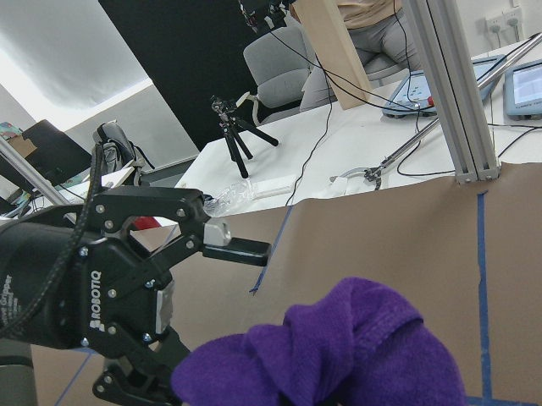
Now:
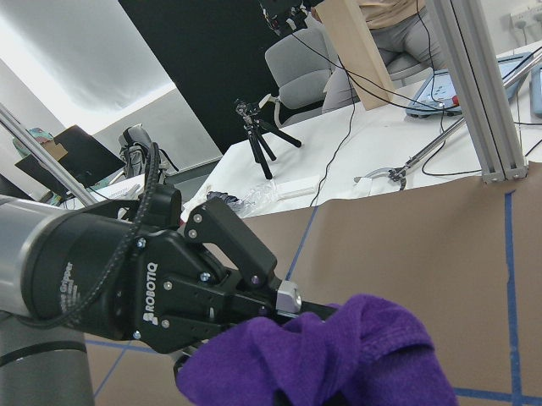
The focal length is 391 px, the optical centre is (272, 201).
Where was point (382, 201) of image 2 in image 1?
[357, 201]
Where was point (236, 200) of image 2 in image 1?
[211, 199]
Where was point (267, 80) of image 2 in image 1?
[245, 79]
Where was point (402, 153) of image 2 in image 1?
[378, 153]
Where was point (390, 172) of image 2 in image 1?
[366, 171]
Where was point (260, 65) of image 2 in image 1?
[239, 64]
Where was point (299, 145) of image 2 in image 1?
[276, 144]
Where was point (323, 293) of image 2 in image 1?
[296, 294]
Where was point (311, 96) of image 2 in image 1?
[289, 94]
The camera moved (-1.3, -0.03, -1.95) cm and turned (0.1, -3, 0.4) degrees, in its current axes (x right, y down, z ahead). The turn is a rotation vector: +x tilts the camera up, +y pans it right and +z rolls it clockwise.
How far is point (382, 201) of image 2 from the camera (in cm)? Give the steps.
Match in image 1: (357, 201)
Lens distortion: small
With the camera's turn undone = (357, 201) rotated by (-0.1, 3, -0.4) degrees = (379, 201)
Parallax in x = 379 − 382 = -3 px, too small to triangulate
Depth by eye ≈ 81.8 cm
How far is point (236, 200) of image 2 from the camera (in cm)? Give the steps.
Match in image 1: (211, 199)
Lens distortion: small
With the camera's turn undone = (211, 199) rotated by (-0.1, 3, -0.4) degrees = (232, 200)
Parallax in x = 232 − 236 = -4 px, too small to triangulate
Depth by eye ≈ 135.2 cm
